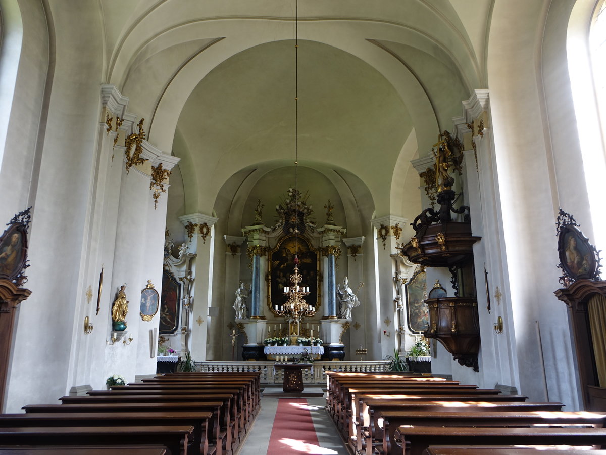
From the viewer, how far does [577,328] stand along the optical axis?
6.57 metres

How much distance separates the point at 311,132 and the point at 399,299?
6756 millimetres

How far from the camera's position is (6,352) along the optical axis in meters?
6.52

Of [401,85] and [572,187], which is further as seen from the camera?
[401,85]

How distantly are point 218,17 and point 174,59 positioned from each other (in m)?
1.56

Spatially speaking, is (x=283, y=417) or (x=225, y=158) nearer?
(x=283, y=417)

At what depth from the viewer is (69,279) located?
8039mm

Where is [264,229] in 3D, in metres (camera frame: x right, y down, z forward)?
(-1.52, 0.07, 19.56)

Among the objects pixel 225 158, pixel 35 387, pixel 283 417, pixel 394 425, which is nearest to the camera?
pixel 394 425

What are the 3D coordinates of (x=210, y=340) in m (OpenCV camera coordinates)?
(-3.43, 4.22, 18.22)

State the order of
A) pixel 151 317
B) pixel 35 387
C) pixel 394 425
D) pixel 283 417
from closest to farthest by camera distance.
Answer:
pixel 394 425 < pixel 35 387 < pixel 283 417 < pixel 151 317

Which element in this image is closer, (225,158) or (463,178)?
(463,178)

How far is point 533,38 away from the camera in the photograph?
8.94m

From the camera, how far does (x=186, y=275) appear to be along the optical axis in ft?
54.5

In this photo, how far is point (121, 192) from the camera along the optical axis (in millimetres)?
10625

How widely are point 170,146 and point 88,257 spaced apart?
4733 millimetres

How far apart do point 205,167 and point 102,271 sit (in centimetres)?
826

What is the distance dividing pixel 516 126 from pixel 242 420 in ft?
22.6

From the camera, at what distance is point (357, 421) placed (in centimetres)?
635

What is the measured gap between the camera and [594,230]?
750 centimetres

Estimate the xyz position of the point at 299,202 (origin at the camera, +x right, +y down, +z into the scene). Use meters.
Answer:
(-0.13, -0.98, 19.69)

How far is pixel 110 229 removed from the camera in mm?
9883

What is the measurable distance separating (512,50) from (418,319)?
33.4 ft
